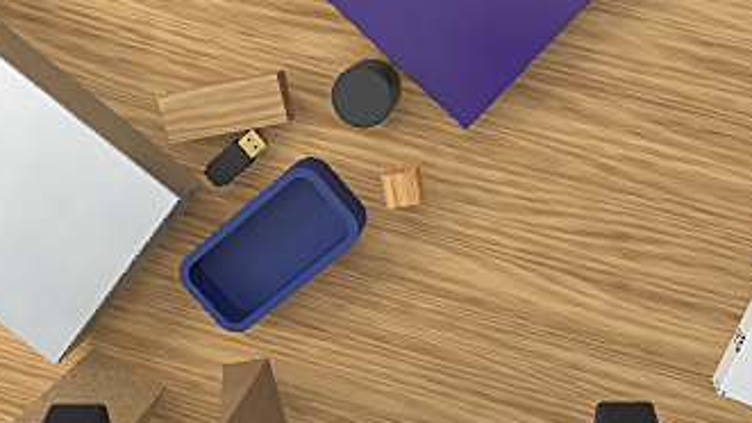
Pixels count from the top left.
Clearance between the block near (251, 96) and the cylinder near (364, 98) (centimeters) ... 3.0 cm
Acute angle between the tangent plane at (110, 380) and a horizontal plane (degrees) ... 90 deg
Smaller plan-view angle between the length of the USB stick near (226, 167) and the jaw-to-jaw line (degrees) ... 40 deg
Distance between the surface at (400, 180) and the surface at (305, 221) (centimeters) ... 6.5 cm
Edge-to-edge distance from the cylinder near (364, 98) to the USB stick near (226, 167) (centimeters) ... 5.1 cm
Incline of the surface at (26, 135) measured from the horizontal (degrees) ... 0 deg
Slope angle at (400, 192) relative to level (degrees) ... 1 deg
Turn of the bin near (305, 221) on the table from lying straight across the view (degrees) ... 41 deg
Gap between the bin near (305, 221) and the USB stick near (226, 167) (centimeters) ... 1.6 cm
